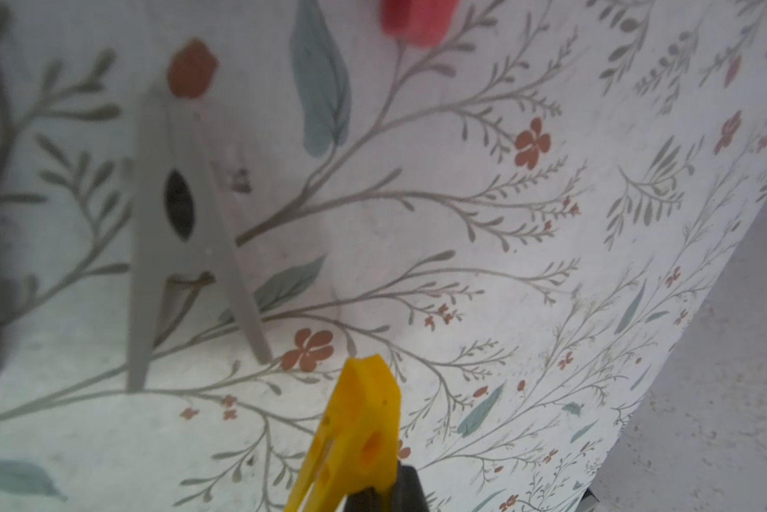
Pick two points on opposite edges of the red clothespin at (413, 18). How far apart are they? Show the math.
Real span ~ 1.4 cm
Opposite edges: (381, 18), (451, 18)
Span in the image = 451 - 381 = 70 px
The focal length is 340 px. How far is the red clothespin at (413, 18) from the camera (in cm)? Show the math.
Depth = focal length * real span / span in the image = 340 * 1.4 / 70 = 6.8 cm
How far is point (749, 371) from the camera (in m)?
0.29
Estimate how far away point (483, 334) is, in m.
0.14
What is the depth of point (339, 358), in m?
0.11
